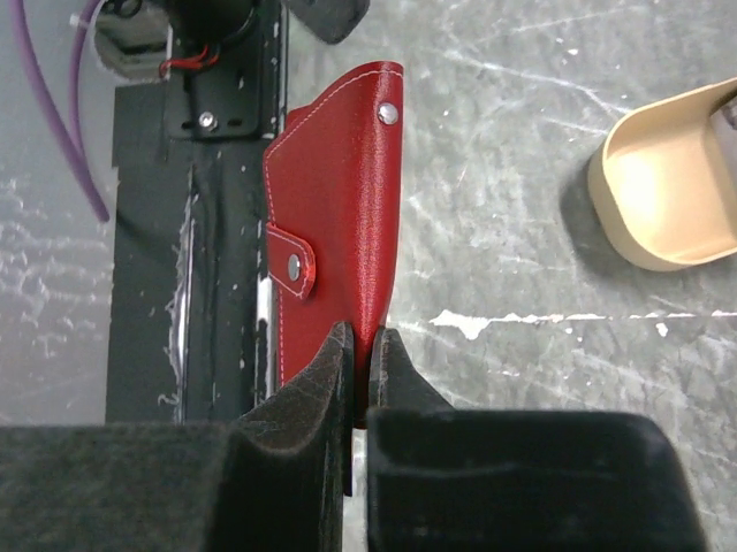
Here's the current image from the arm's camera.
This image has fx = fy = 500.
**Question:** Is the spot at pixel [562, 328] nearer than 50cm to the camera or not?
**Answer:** Yes.

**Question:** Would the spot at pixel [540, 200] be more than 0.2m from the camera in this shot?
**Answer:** Yes.

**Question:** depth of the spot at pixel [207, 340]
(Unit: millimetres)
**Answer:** 354

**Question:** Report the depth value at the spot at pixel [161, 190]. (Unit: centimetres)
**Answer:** 37.3

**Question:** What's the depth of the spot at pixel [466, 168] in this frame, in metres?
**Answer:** 0.351

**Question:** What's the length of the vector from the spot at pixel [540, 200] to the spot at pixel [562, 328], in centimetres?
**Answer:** 8.9

